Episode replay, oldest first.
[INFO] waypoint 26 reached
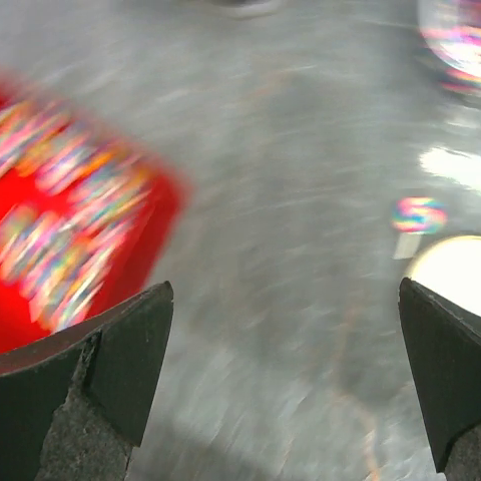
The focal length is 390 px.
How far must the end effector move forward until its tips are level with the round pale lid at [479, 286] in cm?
I'd say 6 cm.

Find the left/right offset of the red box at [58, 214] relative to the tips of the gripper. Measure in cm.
Probably 19 cm left.

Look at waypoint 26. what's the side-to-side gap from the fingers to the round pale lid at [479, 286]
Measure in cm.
Around 13 cm right.

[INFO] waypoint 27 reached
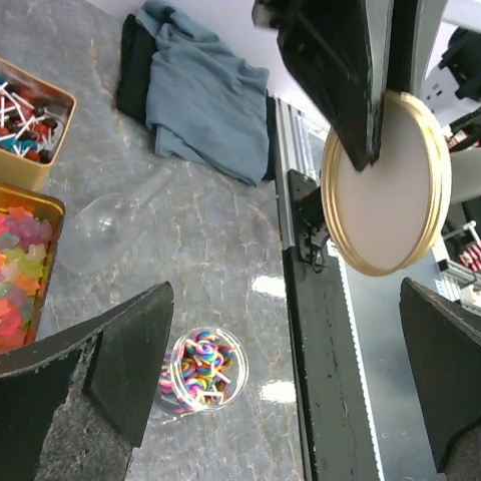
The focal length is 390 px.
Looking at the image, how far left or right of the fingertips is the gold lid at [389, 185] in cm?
I'd say 4 cm right.

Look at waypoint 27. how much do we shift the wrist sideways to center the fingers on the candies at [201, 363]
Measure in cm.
9 cm left, more or less.

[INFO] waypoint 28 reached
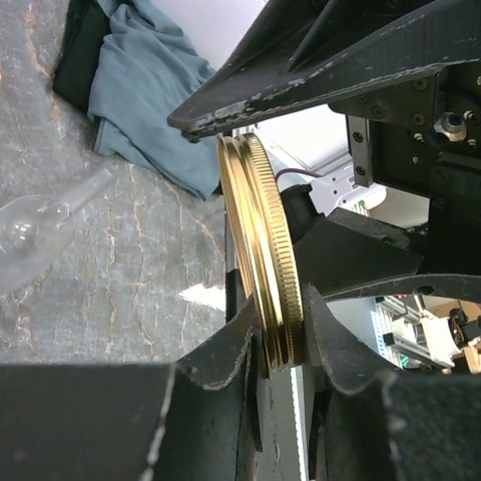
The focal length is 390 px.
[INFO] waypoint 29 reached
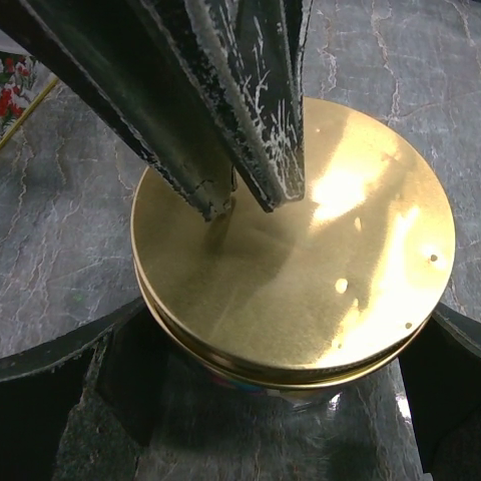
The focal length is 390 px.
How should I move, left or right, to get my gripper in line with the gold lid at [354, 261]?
It's right for the gold lid at [354, 261].

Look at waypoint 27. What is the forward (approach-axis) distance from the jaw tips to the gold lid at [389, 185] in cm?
About 4 cm.

